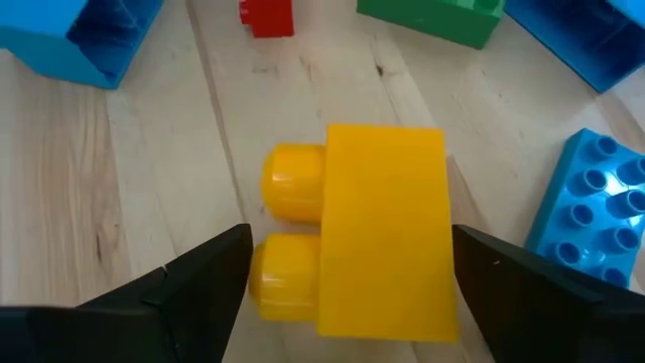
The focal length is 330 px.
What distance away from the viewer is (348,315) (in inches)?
3.45

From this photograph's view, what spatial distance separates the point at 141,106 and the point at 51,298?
0.267ft

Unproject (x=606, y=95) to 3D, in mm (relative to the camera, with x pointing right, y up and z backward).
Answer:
(132, 42, -152)

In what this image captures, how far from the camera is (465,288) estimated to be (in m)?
0.097

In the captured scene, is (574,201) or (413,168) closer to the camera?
(413,168)

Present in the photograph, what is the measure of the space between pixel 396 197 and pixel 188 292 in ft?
0.202

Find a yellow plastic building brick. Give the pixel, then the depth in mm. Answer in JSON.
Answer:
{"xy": [378, 234], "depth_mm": 95}

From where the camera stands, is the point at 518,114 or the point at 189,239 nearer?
the point at 189,239

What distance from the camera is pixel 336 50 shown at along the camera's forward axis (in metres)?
0.155

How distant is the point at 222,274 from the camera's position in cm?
8.2

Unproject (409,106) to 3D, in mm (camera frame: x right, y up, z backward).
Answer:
(38, 35, -146)

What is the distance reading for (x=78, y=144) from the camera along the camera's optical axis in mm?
134

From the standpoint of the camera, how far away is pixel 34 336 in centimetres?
3.5

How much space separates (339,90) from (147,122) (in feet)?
0.277

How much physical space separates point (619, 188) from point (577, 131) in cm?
2.7

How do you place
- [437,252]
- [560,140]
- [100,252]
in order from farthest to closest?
[560,140], [100,252], [437,252]

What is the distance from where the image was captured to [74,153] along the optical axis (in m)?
0.133

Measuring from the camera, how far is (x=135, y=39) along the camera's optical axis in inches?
5.90
